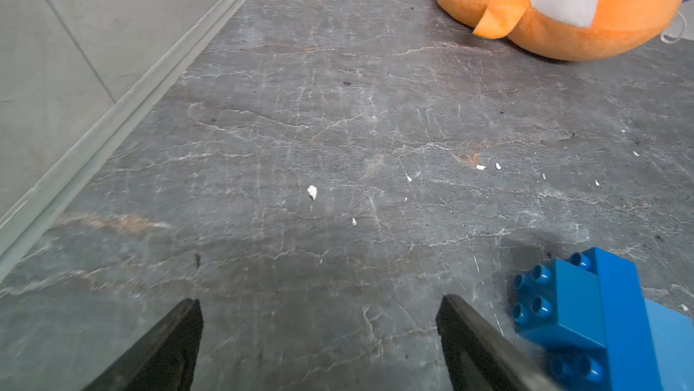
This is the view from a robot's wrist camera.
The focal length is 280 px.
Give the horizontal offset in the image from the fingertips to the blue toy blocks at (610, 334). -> right 13.2 centimetres
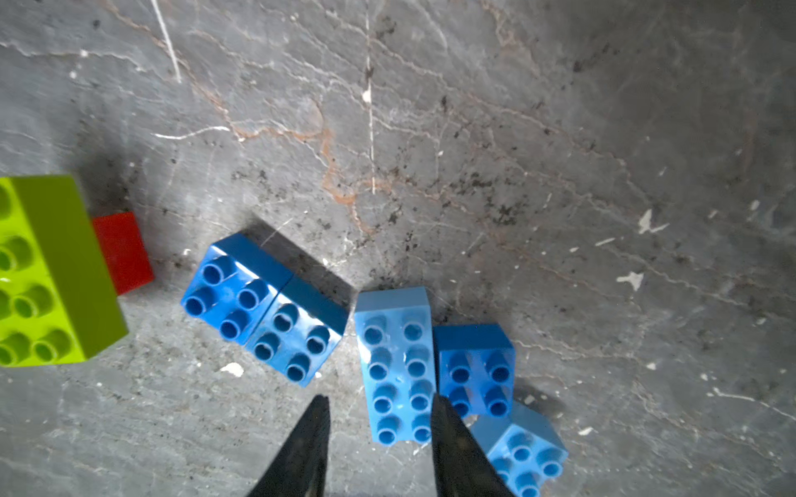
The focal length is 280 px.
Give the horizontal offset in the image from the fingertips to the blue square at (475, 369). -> right 3.7 centimetres
